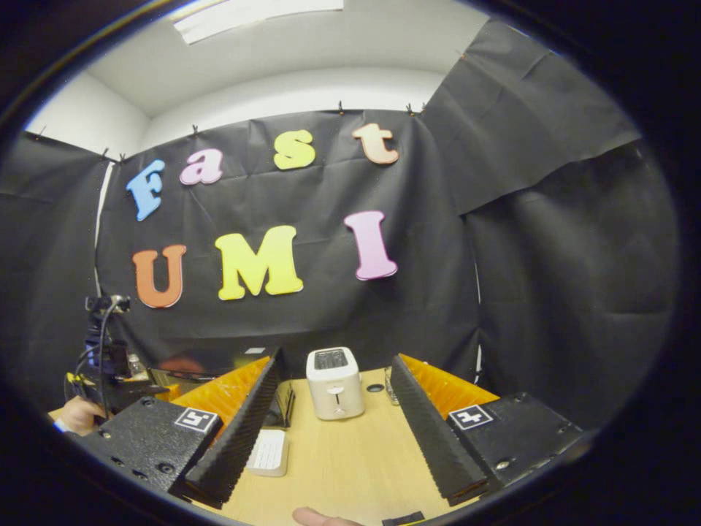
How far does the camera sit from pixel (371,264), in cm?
About 91 centimeters

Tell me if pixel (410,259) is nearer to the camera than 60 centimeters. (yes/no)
No

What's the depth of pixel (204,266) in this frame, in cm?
About 84 centimeters

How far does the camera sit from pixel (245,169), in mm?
About 906 millimeters

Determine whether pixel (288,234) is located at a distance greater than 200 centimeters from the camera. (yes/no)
No

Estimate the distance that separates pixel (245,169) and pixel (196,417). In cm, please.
About 109 centimeters

